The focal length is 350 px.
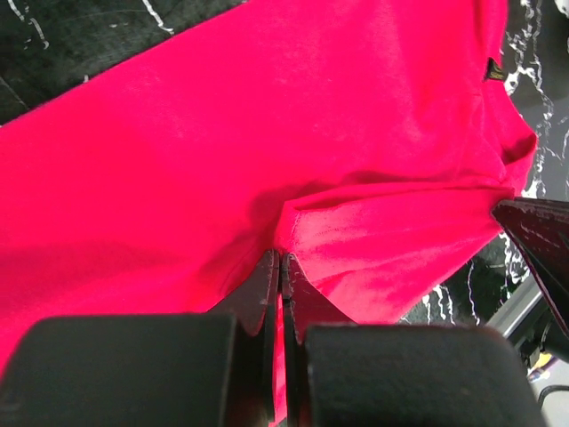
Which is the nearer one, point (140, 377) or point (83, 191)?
point (140, 377)

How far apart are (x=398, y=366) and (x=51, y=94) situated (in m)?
0.140

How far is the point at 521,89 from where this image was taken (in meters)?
0.259

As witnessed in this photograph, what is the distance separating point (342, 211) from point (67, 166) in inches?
4.81

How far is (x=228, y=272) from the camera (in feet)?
0.542

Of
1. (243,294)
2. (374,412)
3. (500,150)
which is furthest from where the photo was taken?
(500,150)

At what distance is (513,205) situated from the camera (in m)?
0.196

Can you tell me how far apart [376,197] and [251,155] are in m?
0.075

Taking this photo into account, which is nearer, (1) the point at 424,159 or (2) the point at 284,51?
(2) the point at 284,51

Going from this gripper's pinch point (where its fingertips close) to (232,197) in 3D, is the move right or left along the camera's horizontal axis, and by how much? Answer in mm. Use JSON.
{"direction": "left", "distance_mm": 22}

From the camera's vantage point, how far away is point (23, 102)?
0.117 m

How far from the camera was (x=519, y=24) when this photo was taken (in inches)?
9.32

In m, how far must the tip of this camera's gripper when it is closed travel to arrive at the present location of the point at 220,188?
0.042

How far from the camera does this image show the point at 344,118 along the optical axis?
0.175m

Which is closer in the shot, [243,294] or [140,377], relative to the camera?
[140,377]

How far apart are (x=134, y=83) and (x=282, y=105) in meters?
0.062

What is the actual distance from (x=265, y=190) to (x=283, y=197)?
10mm

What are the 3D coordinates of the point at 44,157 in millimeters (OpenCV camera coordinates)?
(-84, -21, 120)

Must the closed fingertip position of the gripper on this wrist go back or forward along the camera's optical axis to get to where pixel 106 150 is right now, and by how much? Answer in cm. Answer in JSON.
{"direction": "back", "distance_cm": 2.0}

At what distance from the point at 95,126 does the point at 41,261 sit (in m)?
0.054

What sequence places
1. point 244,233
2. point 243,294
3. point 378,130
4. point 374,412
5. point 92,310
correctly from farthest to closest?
point 378,130, point 244,233, point 92,310, point 243,294, point 374,412

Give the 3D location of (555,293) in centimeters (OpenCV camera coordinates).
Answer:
(14.1, 4.0, 18.0)

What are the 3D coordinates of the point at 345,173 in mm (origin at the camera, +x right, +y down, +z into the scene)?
(32, -23, 186)

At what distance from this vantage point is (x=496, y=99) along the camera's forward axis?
233mm

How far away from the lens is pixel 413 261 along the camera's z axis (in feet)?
0.779

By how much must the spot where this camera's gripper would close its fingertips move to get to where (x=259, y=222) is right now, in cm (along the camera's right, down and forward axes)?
(-1.1, -1.6, 1.9)

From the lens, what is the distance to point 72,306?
0.135m
